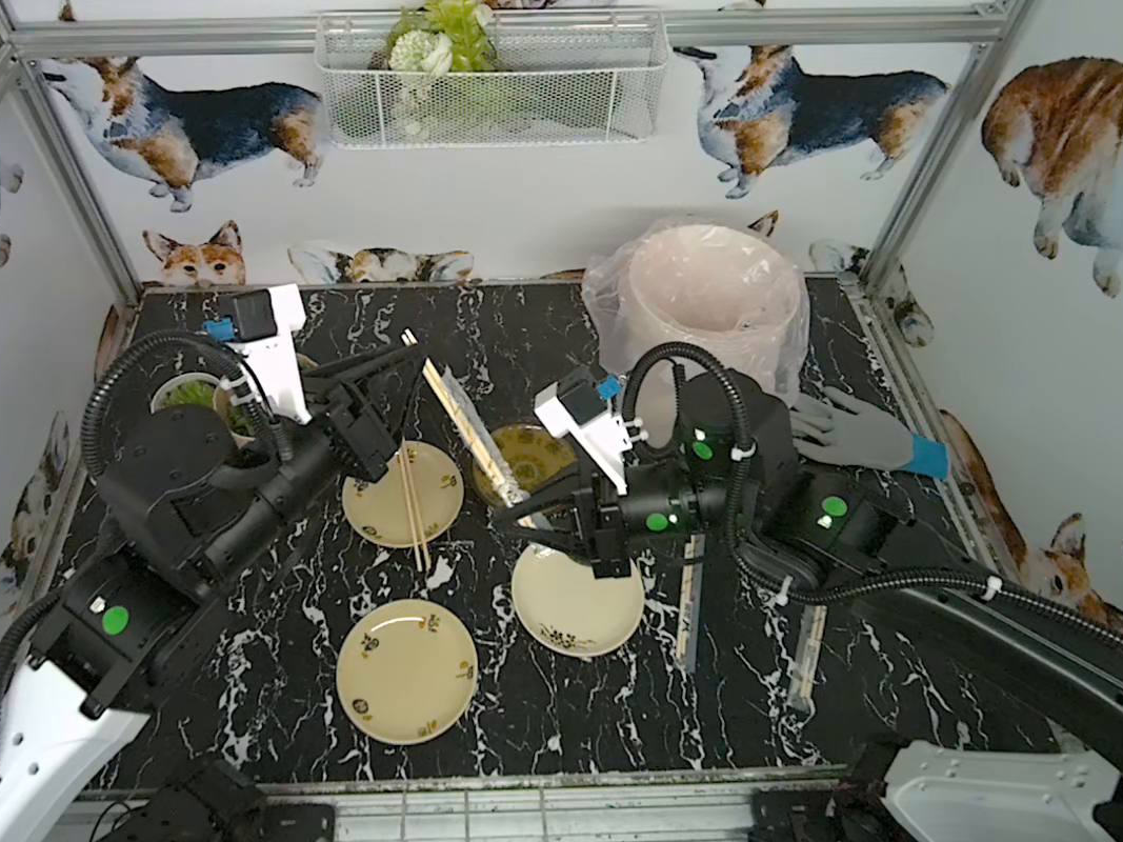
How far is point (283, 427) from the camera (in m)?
0.52
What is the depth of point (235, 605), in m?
0.91
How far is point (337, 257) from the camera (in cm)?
126.2
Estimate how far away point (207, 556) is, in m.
0.47
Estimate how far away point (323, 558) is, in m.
0.95
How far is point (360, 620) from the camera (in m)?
0.88
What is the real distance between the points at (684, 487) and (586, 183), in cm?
67.9
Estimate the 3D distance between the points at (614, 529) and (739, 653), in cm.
42.2
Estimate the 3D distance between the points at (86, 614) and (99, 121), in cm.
80.8
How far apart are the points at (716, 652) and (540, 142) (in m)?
0.62
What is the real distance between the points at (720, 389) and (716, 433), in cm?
4.1
